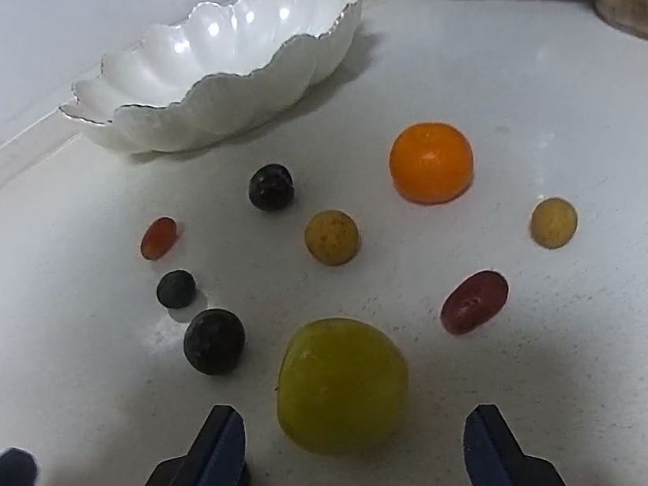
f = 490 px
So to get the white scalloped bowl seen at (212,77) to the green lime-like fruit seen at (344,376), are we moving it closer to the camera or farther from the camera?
closer
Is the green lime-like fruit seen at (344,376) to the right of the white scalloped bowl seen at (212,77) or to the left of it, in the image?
right
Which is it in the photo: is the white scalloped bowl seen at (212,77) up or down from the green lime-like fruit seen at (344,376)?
up
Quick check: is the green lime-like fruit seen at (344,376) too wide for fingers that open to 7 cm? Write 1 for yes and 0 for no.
0
